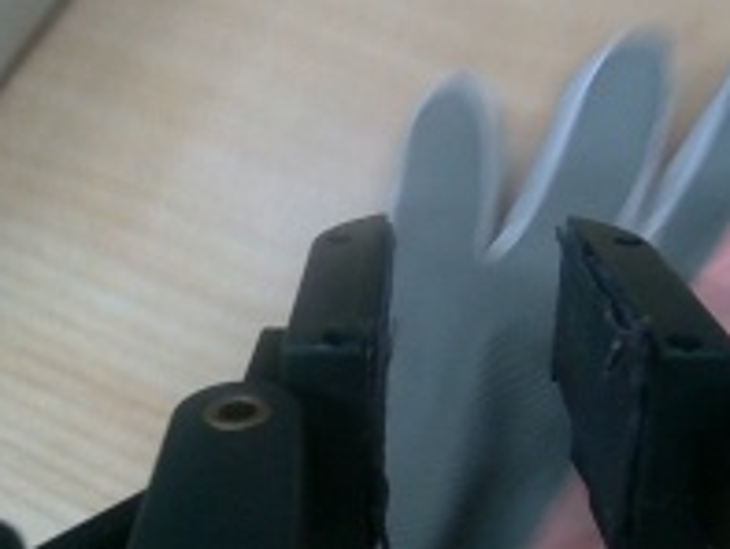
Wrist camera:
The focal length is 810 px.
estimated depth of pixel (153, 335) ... 197 mm
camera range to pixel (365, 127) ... 211 mm
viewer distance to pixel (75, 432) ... 191 mm
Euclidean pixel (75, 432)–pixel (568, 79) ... 149 mm
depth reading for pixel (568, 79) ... 205 mm
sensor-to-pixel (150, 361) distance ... 194 mm
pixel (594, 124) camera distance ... 190 mm
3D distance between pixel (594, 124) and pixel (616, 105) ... 7 mm
